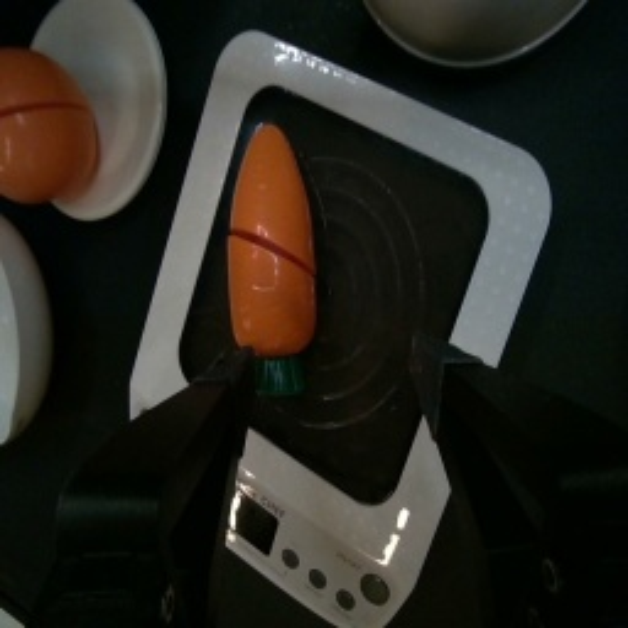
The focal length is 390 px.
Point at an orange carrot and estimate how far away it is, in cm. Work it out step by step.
Position in the image: (271, 226)
Endpoints: (229, 240), (312, 240)
Span in the image = 312 − 229 = 83 px
Physical span ≈ 3.7 cm
Distance from the camera = focal length × physical span / span in the image = 390 × 3.7 / 83 = 17.4 cm
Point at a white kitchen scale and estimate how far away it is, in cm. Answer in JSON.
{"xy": [467, 295], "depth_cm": 16.0}
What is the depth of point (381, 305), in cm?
17.3
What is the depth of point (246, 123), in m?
0.183
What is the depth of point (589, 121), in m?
0.164
